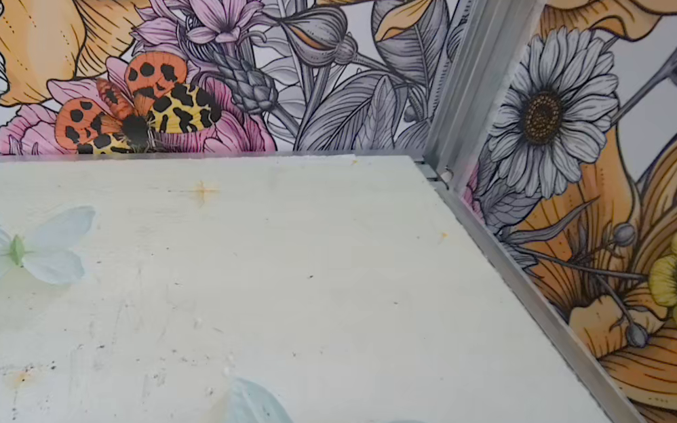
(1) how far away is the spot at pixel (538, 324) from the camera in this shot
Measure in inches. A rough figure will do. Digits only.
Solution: 13
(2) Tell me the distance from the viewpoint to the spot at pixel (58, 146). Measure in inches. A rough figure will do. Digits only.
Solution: 16
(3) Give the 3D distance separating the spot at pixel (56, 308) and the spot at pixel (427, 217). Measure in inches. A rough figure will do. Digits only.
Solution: 11
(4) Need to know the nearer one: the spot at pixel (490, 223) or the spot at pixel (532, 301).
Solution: spot at pixel (532, 301)
